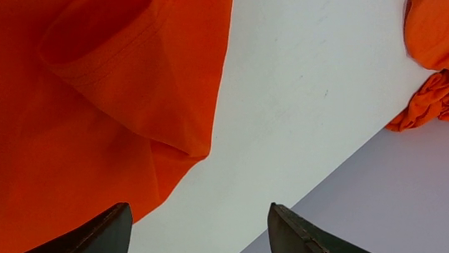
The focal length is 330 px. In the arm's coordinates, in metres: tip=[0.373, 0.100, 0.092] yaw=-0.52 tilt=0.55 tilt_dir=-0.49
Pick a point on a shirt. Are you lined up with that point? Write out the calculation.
Shirt: pixel (35, 90)
Going straight down, the gripper lands at: (138, 127)
Error right in the picture: about -0.041 m
Error up in the picture: about 0.040 m
Picture right, in the arm's axes = (cos(yaw), sin(yaw)) = (cos(-0.52), sin(-0.52)) = (0.868, -0.497)
Picture up, in the arm's axes = (-sin(yaw), cos(yaw)) = (0.497, 0.868)
Move = error right * picture right + error up * picture up = -0.041 * (0.868, -0.497) + 0.040 * (0.497, 0.868) = (-0.016, 0.055) m
New position = tip + move = (0.373, 0.100) + (-0.016, 0.055) = (0.357, 0.155) m
Length of the move = sqrt((-0.016)^2 + 0.055^2) = 0.057 m
Lined up (within 0.02 m)? 0.057 >= 0.02, so no
